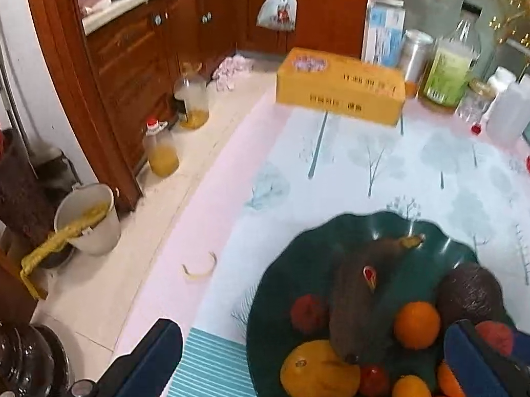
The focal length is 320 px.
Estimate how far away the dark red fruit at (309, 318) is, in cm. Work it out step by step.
Physical size ~ 3.0 cm
Edge pixels: (302, 296), (314, 332)
Size in pixels = sqrt((314 - 302)**2 + (332 - 296)**2) = 38 px
Distance = focal length * physical size / size in pixels = 320 * 3.0 / 38 = 25.3 cm
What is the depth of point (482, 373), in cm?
7.8
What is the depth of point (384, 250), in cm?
26.6
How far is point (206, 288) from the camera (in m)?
0.27
